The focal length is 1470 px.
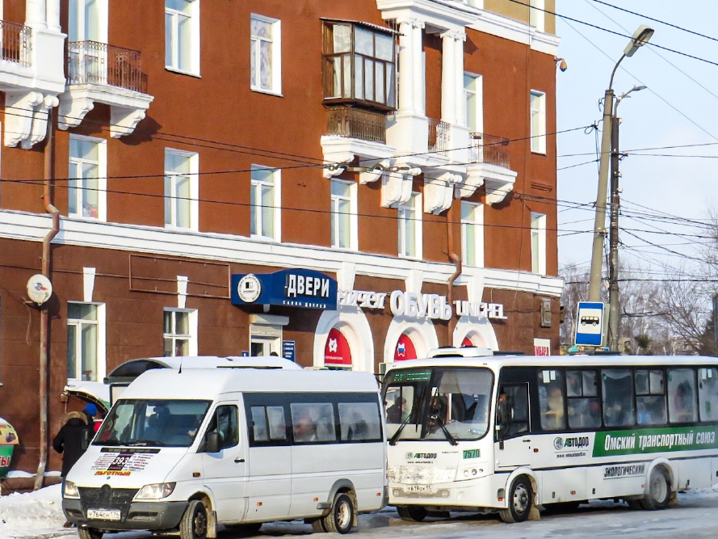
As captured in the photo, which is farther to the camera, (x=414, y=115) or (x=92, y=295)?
(x=414, y=115)

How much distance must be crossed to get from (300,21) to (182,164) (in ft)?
17.2

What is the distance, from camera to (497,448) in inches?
875

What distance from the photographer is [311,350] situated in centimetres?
3460

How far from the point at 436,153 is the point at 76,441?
1785 cm

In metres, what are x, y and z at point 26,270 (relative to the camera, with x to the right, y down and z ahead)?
(-6.39, 0.02, 28.17)

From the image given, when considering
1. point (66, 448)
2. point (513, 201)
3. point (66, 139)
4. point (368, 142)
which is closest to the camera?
point (66, 448)

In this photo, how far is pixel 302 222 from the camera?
3474 cm

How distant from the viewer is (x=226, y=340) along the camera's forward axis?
3243 cm

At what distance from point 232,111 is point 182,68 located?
1.61 m

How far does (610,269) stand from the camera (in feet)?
107

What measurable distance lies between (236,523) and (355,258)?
17.2 metres

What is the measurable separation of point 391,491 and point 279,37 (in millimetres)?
14642

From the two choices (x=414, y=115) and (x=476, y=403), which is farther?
(x=414, y=115)

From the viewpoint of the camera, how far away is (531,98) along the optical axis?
4328 cm

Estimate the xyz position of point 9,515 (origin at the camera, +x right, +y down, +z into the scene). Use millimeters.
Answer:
(-5148, 3614, 21603)

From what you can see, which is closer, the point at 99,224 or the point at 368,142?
the point at 99,224

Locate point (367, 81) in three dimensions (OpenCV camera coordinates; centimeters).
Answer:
(20, -457, 3565)

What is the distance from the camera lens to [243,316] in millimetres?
32870

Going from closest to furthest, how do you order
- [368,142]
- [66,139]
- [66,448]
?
[66,448] < [66,139] < [368,142]

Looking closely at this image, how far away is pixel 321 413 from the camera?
21113mm

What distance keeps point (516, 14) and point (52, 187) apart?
18.4m

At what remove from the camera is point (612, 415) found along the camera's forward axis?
24.8m
